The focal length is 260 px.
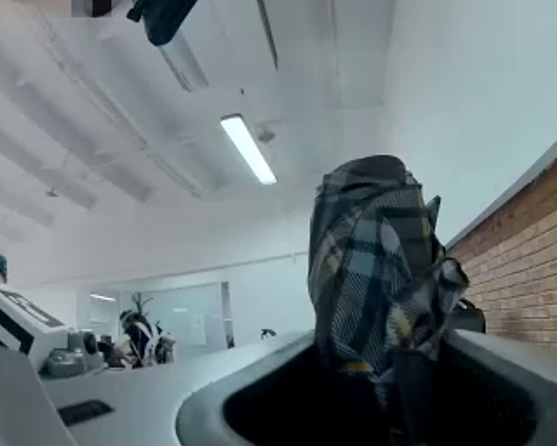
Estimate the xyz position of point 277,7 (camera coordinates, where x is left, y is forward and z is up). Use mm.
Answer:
(127, 1707, 1626)

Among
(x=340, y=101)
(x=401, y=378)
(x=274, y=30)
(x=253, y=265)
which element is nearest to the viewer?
(x=401, y=378)

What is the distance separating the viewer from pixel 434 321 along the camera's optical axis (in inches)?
3.32

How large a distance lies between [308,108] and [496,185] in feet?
7.21

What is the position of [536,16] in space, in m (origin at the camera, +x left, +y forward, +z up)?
(-0.660, 0.351, 0.587)

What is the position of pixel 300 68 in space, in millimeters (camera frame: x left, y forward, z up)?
(-123, 2190, 1391)

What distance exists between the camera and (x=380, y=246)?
0.10m

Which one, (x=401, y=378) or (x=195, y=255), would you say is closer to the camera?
(x=401, y=378)

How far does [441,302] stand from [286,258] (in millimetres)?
3765

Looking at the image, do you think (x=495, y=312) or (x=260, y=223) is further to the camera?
(x=260, y=223)

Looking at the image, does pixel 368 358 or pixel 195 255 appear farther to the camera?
pixel 195 255

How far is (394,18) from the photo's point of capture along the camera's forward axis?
1.54 m

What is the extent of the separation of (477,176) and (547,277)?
544mm

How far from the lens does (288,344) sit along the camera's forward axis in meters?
0.10

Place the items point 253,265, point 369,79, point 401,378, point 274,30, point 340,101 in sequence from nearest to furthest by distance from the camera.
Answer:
point 401,378 → point 274,30 → point 369,79 → point 340,101 → point 253,265

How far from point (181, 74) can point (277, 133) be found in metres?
1.40

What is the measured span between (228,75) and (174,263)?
3.27 m

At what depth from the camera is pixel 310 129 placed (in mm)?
2919

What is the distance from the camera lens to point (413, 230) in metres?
0.09

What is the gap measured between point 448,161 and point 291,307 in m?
2.92

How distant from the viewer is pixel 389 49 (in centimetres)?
181.9

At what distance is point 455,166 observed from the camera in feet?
3.67

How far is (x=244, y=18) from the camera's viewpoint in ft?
4.71
